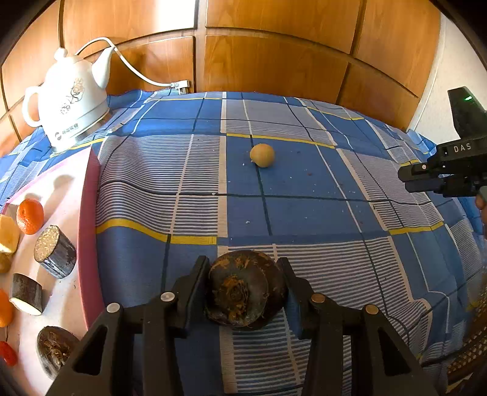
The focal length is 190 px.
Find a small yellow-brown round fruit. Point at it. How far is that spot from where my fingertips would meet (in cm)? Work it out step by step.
Where the fingertips would meet: pixel (241, 261), depth ≈ 13.1 cm
Small yellow-brown round fruit: pixel (262, 155), depth ≈ 18.6 cm
Ahead = object depth - fingertip depth = 18.6 - 13.1 = 5.5 cm
Right of the fingertips ≈ 2.2 cm
Down from the fingertips ≈ -9.3 cm
Distance = √(ahead² + right² + down²) = √(5.5² + 2.2² + (-9.3)²) = 11.0 cm
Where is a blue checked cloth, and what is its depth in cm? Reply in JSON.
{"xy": [304, 197], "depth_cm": 17.6}
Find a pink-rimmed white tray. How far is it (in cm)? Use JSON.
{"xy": [88, 213], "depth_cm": 11.1}
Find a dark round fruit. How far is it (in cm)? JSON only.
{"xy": [246, 292], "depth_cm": 9.1}
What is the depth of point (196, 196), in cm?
16.1
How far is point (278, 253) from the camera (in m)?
0.135
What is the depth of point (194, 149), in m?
0.205
